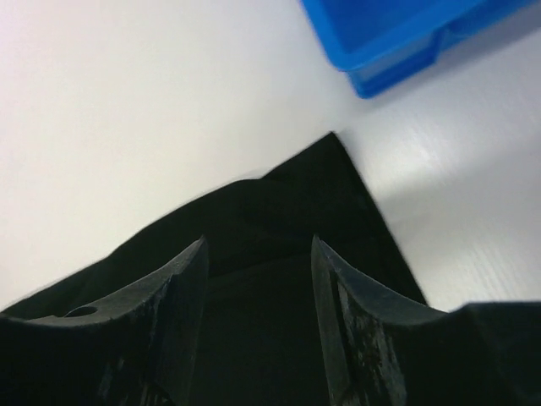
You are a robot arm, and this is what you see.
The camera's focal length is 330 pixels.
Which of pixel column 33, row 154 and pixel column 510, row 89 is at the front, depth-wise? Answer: pixel column 510, row 89
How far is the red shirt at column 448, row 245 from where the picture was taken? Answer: red shirt not found
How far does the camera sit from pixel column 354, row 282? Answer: about 9.5cm
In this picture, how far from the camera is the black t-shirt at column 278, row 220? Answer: about 27.3cm
